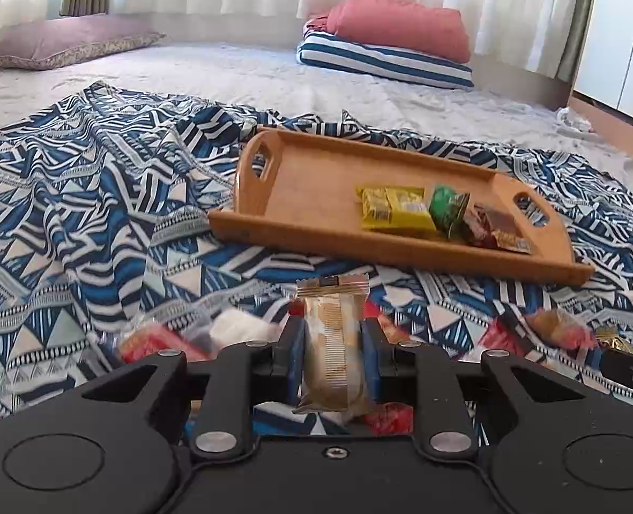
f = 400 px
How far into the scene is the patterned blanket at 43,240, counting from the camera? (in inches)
Maybe 11.4 in.
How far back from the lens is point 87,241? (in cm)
Maybe 28.7 cm.
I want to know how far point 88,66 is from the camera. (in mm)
952 mm.
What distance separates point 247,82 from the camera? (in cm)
91.2 cm.
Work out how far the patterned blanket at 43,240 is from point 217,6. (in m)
Around 1.607 m, point to point.
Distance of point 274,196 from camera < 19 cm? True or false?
false
